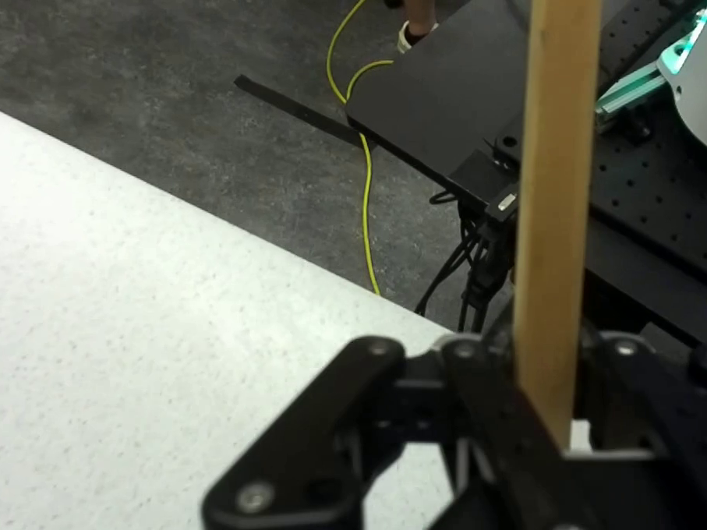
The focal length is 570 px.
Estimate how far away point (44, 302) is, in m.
0.34
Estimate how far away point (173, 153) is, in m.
1.48
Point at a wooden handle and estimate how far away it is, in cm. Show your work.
Position in the image: (565, 22)
Edges: (520, 204), (587, 208)
Span in pixels = √((587 − 520)² + (208 − 204)²) = 67 px
True span ≈ 1.6 cm
Distance from the camera = focal length × true span ÷ span in pixels = 570 × 1.6 ÷ 67 = 13.6 cm
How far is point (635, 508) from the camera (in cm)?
8.5
